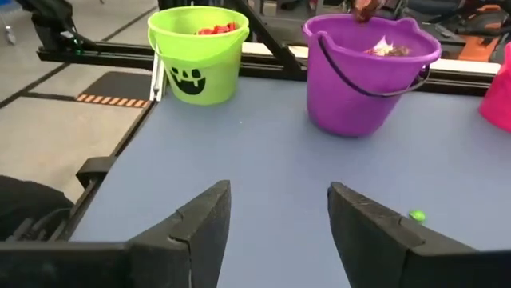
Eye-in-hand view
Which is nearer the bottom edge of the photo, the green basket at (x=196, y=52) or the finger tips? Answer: The finger tips are closer to the bottom edge than the green basket at (x=196, y=52).
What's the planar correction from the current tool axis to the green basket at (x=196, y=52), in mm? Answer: The gripper should go 91 mm to the left and 50 mm up.
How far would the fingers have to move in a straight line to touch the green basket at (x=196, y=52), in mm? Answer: I estimate 290 mm.
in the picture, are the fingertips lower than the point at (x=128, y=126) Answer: Yes.
